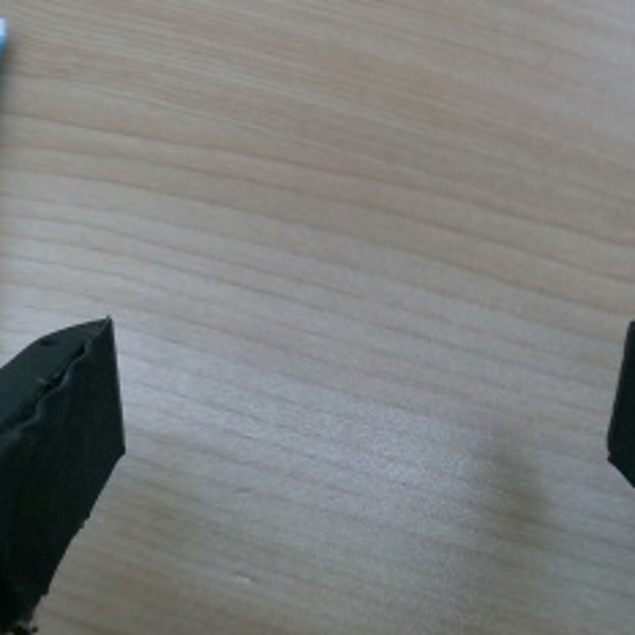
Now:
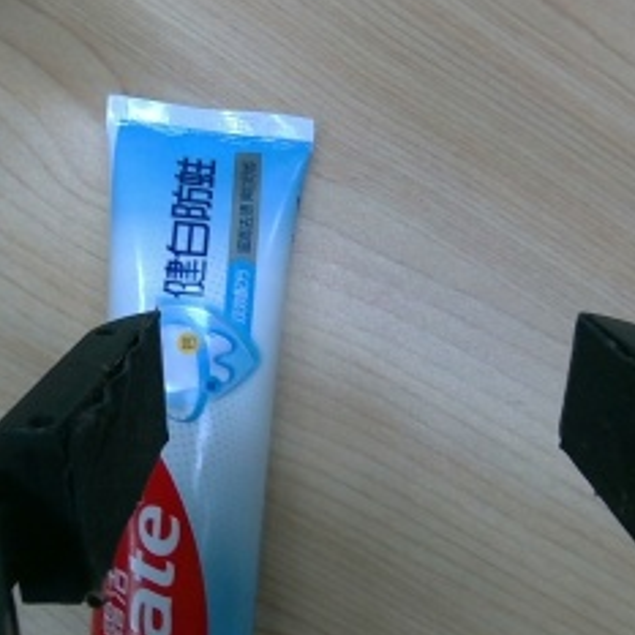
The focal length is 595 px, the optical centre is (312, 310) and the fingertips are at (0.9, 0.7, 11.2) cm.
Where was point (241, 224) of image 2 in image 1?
out of view
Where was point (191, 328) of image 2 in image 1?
out of view
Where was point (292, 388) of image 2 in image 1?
out of view
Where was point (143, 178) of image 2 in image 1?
out of view
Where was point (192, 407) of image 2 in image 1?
out of view
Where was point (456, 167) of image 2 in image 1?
[180, 40]
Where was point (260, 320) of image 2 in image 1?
out of view
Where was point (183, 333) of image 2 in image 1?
out of view
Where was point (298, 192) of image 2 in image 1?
out of view
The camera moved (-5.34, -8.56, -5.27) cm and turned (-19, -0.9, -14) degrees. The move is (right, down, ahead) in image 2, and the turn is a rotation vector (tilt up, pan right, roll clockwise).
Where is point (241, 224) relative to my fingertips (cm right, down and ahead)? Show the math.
Match in image 1: out of view, so can't triangulate
Depth by eye ≈ 15.8 cm
Right of the camera = (x - centre x) × depth / focal length = (241 - 312) × 15.8 / 595 = -1.9 cm
Down from the camera = (y - centre y) × depth / focal length = (224 - 310) × 15.8 / 595 = -2.3 cm
Offset = (right, down, depth) - fingertips = (-1.9, -2.3, 15.8) - (0.9, 0.7, 11.2) = (-2.8, -3.0, 4.6) cm
Between the fingers? no
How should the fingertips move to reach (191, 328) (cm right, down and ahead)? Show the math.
Match in image 1: out of view, so can't triangulate
Depth by eye ≈ 14.8 cm
Right of the camera = (x - centre x) × depth / focal length = (191 - 312) × 14.8 / 595 = -3.0 cm
Down from the camera = (y - centre y) × depth / focal length = (328 - 310) × 14.8 / 595 = 0.4 cm
Offset = (right, down, depth) - fingertips = (-3.0, 0.4, 14.8) - (0.9, 0.7, 11.2) = (-3.9, -0.3, 3.6) cm
Between the fingers? no
